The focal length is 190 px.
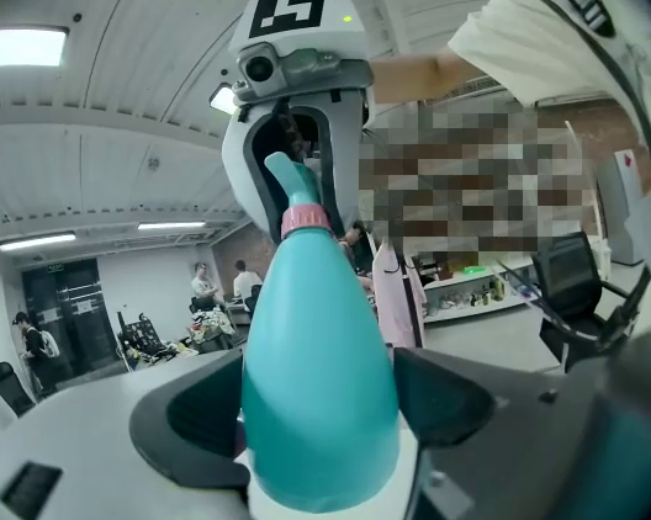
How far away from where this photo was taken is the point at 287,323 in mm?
70

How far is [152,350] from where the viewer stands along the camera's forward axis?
1149 millimetres

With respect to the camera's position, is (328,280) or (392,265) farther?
(392,265)

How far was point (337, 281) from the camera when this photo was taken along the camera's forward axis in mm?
83

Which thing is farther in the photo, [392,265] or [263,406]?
[392,265]

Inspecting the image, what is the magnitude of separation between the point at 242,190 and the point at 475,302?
9.315 feet

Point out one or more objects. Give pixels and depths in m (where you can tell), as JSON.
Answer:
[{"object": "pink collar", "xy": [303, 217]}, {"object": "teal spray bottle", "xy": [319, 390], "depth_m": 0.055}]

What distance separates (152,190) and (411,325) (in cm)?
367.3

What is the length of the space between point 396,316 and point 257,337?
51.96 inches

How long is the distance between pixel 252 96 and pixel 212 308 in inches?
104.43

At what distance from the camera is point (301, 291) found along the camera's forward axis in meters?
0.077

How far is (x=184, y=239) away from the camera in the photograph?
4132 millimetres

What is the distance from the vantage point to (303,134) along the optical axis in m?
0.127

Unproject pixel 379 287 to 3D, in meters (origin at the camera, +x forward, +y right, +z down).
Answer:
(1.215, 0.358, 0.185)

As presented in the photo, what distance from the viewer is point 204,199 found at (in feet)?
9.812

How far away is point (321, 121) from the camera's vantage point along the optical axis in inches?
4.09

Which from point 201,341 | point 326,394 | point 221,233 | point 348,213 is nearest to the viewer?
point 326,394

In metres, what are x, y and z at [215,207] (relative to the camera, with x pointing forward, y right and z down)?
(3.534, -2.349, -1.131)
